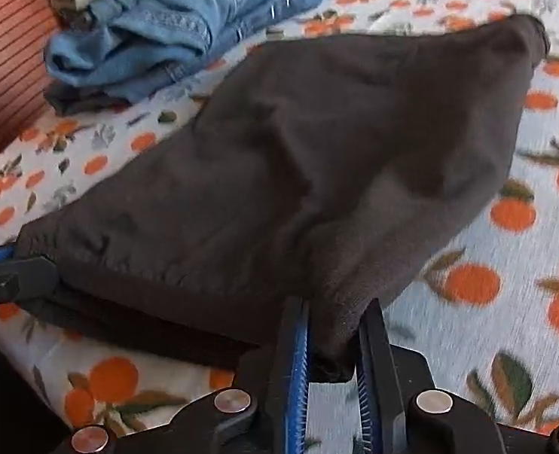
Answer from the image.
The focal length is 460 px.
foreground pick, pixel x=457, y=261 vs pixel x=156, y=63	Pixel x=457, y=261
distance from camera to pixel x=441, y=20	33.9 centimetres
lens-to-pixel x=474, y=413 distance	7.3 centimetres
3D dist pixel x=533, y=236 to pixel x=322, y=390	10.9 centimetres
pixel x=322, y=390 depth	16.2 centimetres
